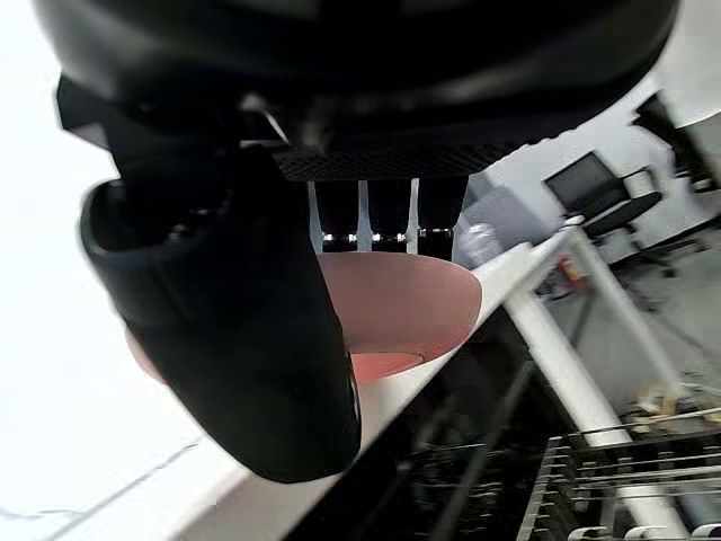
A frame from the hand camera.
Which one is less deep in the scene, point [658, 411] or point [71, 429]?
Point [71, 429].
Nearer to camera: point [375, 157], or point [453, 344]?
Point [375, 157].
Find the real distance, not the image one, between point [450, 322] and point [400, 315].
2.0 centimeters.
Depth reading at point [450, 322]?
11.5 centimeters.
what is the distance from camera to point [400, 315] minus the distance to point [270, 420]
3.8 centimeters.
How distant is point [71, 429] from point [658, 411]?
149.2 centimeters.
Any idea how far point [453, 344] is from point [375, 157]?
7.5 centimeters.
